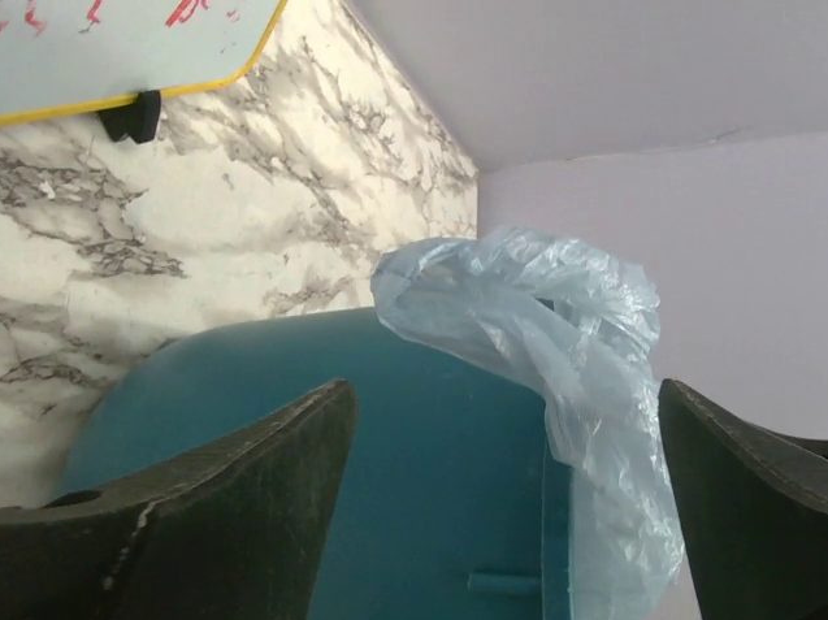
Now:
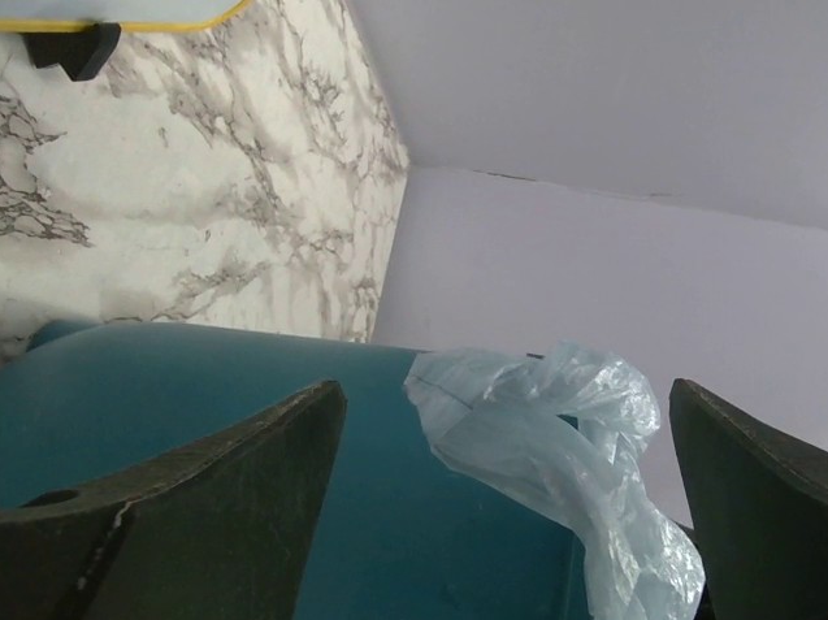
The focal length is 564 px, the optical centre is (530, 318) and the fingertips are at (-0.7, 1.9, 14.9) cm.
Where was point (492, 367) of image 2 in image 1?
[433, 246]
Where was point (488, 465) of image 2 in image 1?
[439, 332]
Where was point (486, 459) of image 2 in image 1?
[437, 326]
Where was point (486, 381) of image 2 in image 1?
[425, 256]
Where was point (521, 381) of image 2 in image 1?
[464, 257]
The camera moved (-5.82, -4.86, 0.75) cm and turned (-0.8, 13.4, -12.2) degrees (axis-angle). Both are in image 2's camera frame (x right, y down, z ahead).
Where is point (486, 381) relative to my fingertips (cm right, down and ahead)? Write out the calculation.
Same point in image 1: (425, 256)
Lens distortion: small
Corrected for the turn = (425, 256) rotated by (0.8, -13.4, 12.2) degrees = (298, 206)
Disparity in x = 298 - 486 = -188 px
Pixels from centre = 298 - 530 = -232 px
Depth = (focal length · move right - pixels from centre · move ahead) / disparity = (564 · (-5.82) - (-232) · 0.75) / (-188) = (-3282.48 - (-174)) / (-188) = -3108.48 / (-188) = 16.5 cm
Right of the camera = (x - centre x) · depth / focal length = (486 - 530) · 16.5 / 564 = -1.3 cm
Down from the camera = (y - centre y) · depth / focal length = (381 - 318) · 16.5 / 564 = 1.8 cm
Offset = (right, down, depth) - fingertips = (-1.3, 1.8, 16.5) - (-0.7, 1.9, 14.9) = (-0.6, -0.1, 1.6) cm
Between the fingers? maybe
